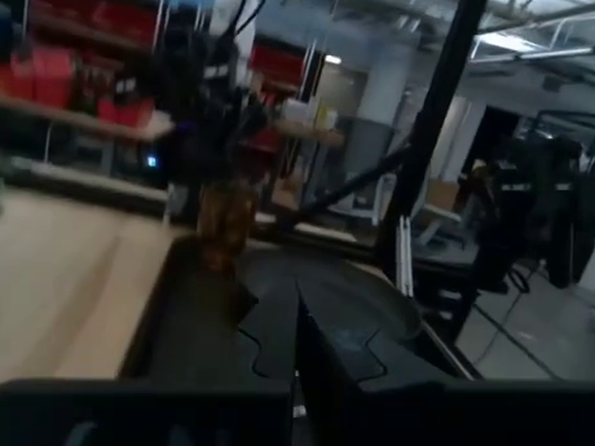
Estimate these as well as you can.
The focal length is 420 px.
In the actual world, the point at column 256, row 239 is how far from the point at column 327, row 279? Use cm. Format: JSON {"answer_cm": 19}
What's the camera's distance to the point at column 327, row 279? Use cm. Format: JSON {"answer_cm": 62}
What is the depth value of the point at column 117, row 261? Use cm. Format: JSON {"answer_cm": 53}
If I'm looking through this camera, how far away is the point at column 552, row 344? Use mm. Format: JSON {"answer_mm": 2747}
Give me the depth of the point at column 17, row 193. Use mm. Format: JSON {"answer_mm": 663}
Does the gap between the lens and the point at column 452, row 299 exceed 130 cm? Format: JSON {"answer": false}
